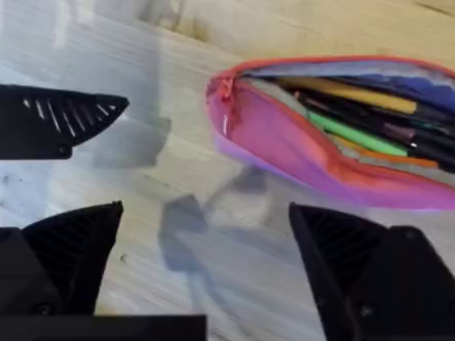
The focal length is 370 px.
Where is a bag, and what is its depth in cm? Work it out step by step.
Pixel: (330, 153)
Opposite edges: (357, 204), (369, 56)
Span in the image = sqrt((369 - 357)^2 + (204 - 56)^2) = 148 px
Actual span: about 10.5 cm
Distance from the camera = focal length * actual span / span in the image = 370 * 10.5 / 148 = 26.2 cm
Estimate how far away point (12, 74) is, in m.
0.388
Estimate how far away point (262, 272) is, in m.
0.341
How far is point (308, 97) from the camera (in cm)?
28.6
